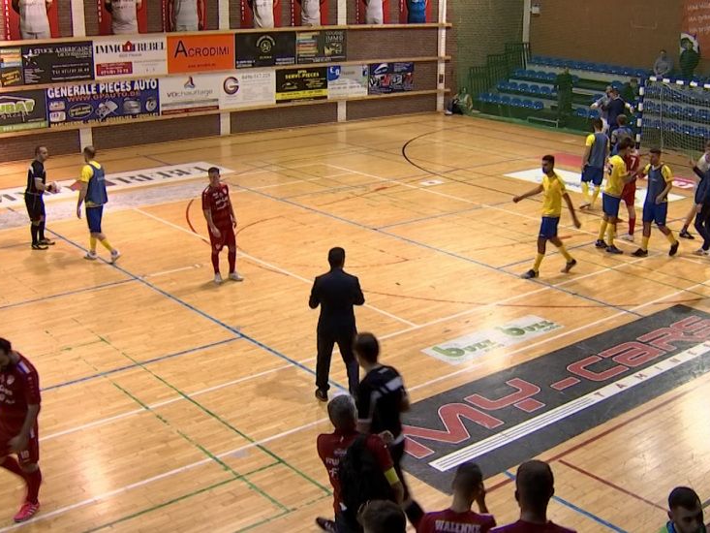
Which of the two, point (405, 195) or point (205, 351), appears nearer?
point (205, 351)

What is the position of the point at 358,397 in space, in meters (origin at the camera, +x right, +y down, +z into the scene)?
(0.03, 0.96, 7.15)

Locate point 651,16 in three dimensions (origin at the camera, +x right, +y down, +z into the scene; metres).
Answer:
(9.01, -7.60, 29.14)

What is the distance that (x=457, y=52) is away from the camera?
3138 centimetres

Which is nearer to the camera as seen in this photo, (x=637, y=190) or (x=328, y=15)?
(x=637, y=190)

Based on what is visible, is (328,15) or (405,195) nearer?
(405,195)

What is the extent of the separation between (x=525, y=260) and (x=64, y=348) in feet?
23.6

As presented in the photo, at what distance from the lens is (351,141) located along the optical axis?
2628cm

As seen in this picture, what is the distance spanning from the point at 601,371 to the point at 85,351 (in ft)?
20.2

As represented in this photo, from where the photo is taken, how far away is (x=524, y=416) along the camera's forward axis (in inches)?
397

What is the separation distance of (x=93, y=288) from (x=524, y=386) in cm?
672

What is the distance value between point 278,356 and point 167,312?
225cm

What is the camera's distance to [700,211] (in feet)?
49.9

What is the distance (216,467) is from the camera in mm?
9182

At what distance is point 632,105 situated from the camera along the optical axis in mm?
26707

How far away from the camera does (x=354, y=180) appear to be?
69.8 ft

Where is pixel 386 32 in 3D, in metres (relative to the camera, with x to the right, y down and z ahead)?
(0.96, -7.03, 29.36)

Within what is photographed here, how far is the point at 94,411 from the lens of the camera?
10.4m

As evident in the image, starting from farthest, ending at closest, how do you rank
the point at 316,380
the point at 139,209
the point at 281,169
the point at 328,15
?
the point at 328,15, the point at 281,169, the point at 139,209, the point at 316,380

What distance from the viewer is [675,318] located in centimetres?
1295

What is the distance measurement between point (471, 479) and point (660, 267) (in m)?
10.7

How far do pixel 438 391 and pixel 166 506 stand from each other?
3.41m

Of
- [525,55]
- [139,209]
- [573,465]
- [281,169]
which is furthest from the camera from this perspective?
[525,55]
